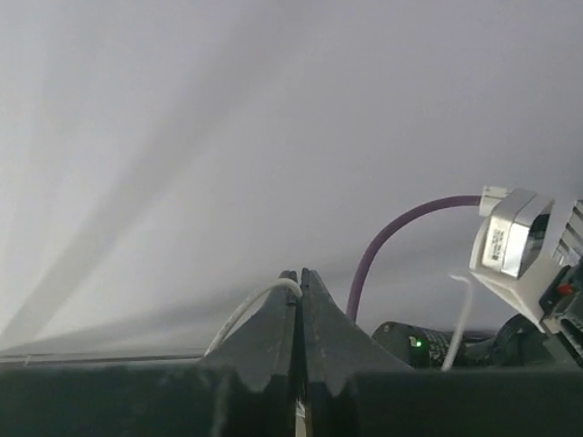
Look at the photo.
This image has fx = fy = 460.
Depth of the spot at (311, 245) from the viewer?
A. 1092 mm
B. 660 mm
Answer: B. 660 mm
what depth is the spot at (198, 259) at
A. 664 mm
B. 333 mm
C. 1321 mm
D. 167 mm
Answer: A. 664 mm
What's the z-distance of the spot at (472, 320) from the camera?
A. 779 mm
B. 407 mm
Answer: A. 779 mm
